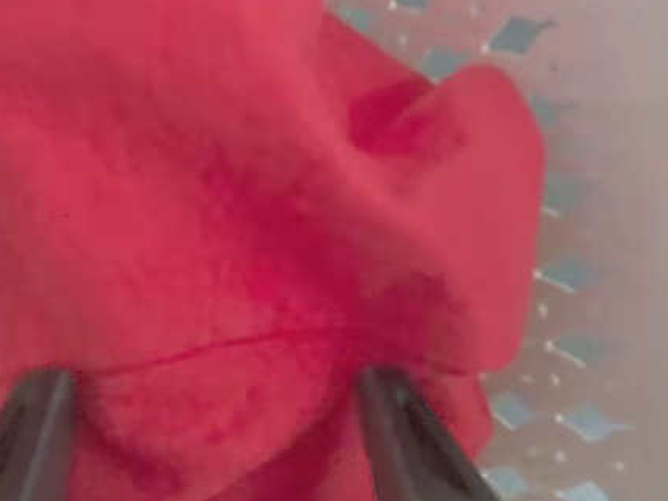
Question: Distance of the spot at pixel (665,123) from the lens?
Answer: 10.7 cm.

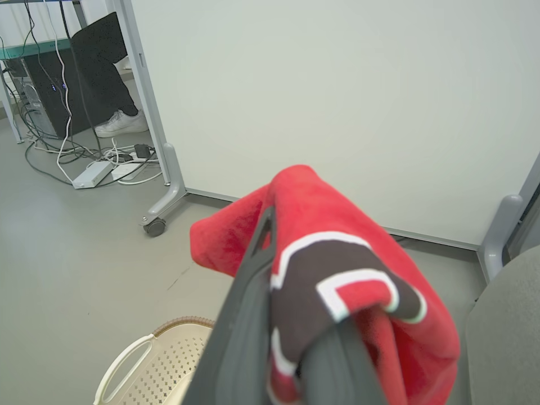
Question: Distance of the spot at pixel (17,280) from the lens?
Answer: 78.9 cm.

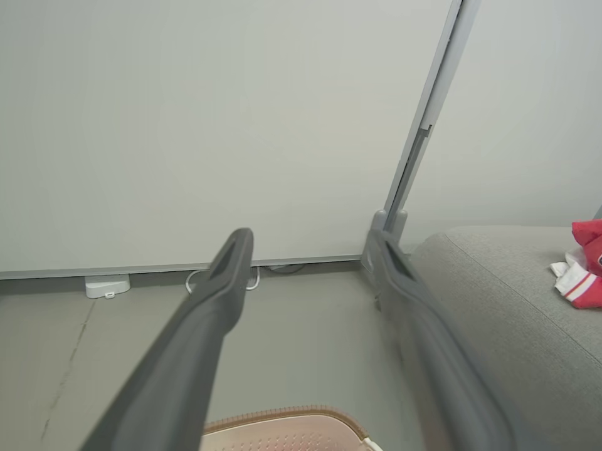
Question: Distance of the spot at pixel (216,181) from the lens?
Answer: 70.7 cm.

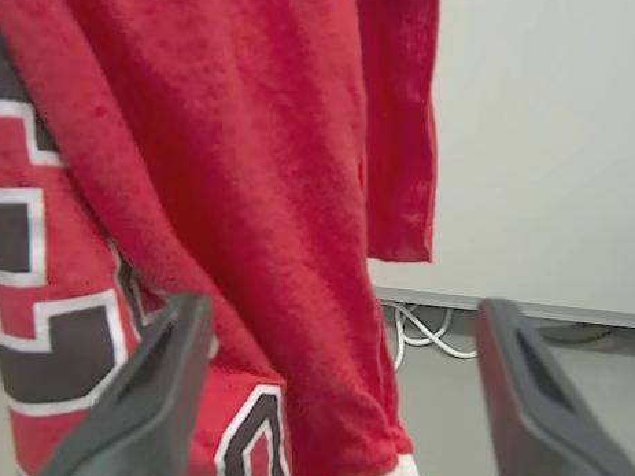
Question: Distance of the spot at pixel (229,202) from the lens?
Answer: 13.0 cm.

